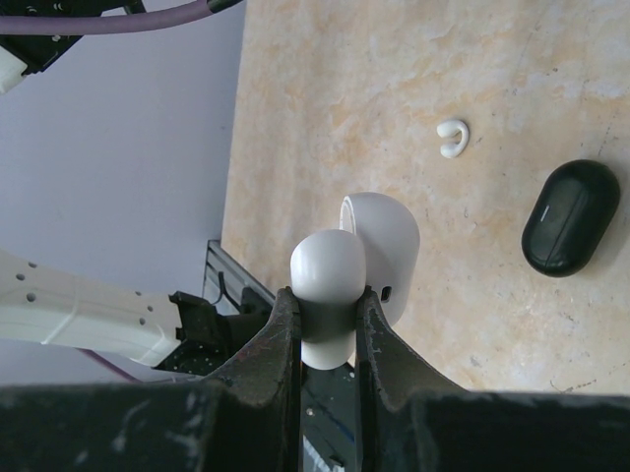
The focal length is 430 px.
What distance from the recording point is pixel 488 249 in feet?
0.939

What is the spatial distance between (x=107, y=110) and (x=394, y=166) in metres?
0.517

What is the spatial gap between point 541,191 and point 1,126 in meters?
0.707

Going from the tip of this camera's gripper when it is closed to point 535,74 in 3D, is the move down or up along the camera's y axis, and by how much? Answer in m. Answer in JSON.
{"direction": "up", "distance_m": 0.124}

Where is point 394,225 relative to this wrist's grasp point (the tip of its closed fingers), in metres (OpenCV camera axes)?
(0.023, -0.025, 0.011)

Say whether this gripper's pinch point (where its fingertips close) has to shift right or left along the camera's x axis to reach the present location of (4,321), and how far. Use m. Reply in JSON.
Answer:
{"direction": "left", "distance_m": 0.259}

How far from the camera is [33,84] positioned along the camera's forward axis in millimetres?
632

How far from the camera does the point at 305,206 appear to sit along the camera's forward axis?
0.512m

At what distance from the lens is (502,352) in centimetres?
27.5

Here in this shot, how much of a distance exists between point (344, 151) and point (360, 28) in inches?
4.82

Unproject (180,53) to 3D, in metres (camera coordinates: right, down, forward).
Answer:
(-0.217, -0.297, 0.709)

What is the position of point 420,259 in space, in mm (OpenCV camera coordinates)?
(87, 19, 344)

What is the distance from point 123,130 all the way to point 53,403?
0.747 meters

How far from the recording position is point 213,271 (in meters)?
0.798

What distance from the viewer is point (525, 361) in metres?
0.261

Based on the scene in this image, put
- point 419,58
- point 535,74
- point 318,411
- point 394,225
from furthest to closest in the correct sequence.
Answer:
point 419,58 > point 535,74 > point 394,225 > point 318,411

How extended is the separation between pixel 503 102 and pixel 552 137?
4.6 cm

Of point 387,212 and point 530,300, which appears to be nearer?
point 387,212

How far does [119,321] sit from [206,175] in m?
0.409

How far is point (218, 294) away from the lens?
77.5 centimetres

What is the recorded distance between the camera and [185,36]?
0.705 metres

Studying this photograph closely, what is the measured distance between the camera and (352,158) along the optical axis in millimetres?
428

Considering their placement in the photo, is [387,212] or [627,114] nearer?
[387,212]

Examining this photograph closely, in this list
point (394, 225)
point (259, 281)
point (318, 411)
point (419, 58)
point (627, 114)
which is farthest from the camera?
point (259, 281)

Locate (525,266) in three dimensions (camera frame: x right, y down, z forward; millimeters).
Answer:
(135, 20, 262)

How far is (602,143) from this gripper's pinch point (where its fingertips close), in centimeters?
18.4
